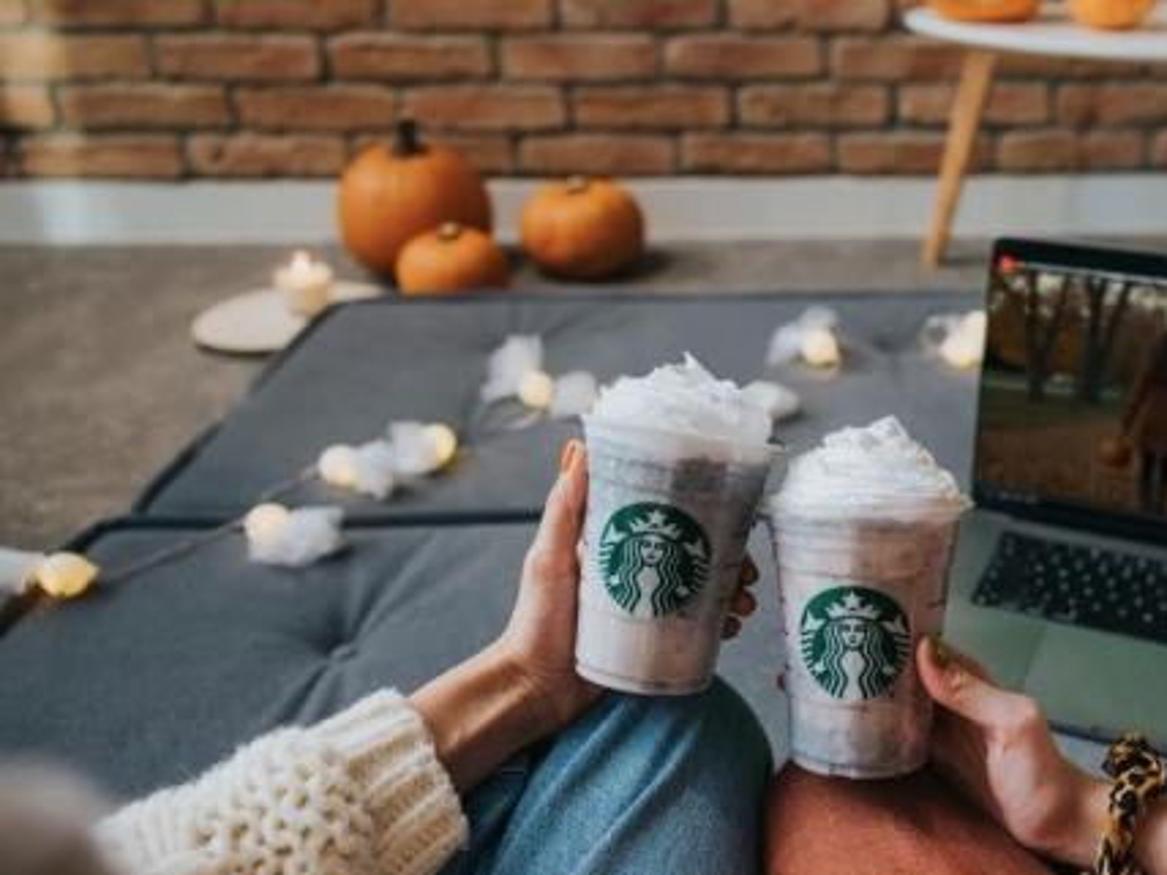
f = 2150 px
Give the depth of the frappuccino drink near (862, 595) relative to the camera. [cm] 113.7
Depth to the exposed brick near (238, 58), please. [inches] 102.5
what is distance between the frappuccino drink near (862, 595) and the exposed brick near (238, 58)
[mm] 1725
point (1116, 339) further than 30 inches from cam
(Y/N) Y
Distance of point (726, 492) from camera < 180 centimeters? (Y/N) Y
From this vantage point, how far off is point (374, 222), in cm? 242.1
